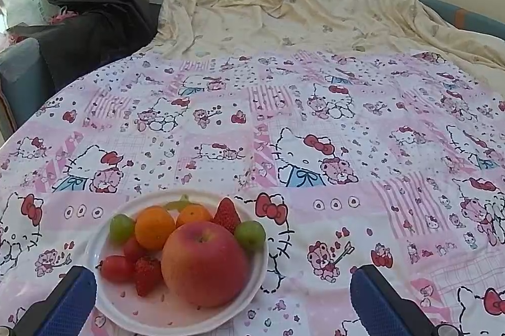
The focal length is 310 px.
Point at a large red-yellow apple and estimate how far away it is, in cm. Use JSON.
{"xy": [205, 266], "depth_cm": 26.2}
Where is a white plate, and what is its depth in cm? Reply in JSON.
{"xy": [160, 314], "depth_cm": 28.5}
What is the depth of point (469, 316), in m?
0.209
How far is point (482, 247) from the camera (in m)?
0.259
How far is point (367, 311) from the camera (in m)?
0.095
